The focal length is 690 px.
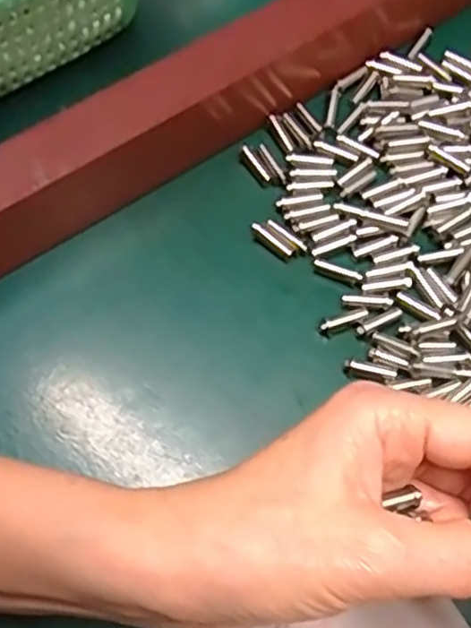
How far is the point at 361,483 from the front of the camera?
0.587ft

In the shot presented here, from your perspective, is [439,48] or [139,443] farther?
[439,48]

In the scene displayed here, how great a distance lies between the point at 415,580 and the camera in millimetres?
160

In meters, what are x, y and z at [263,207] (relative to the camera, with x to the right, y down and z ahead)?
(0.013, -0.045, 0.307)

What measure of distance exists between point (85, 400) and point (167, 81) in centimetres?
13.1

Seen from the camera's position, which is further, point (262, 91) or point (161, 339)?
point (262, 91)

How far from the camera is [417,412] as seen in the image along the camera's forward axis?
18.7 centimetres

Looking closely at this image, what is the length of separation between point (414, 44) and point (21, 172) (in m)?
0.201

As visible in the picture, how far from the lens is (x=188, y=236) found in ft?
0.998

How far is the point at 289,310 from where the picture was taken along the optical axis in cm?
28.9

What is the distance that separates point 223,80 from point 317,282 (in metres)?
0.090

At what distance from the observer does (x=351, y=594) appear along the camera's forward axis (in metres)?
0.160

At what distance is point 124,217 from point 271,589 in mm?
191

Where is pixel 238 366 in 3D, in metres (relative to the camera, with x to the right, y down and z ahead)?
(0.002, 0.022, 0.278)

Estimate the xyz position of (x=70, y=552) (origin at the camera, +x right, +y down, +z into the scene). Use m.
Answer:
(-0.044, 0.063, 0.178)

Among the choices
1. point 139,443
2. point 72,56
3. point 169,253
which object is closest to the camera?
point 139,443

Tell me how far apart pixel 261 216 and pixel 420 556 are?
180mm

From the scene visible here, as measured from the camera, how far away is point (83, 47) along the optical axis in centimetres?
33.1

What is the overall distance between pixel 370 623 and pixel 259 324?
0.124 meters

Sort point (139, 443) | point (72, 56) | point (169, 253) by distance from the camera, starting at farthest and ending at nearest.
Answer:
point (72, 56), point (169, 253), point (139, 443)

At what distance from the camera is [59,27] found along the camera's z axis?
0.309m

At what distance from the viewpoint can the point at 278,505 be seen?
0.171 meters

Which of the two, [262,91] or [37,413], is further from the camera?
[262,91]
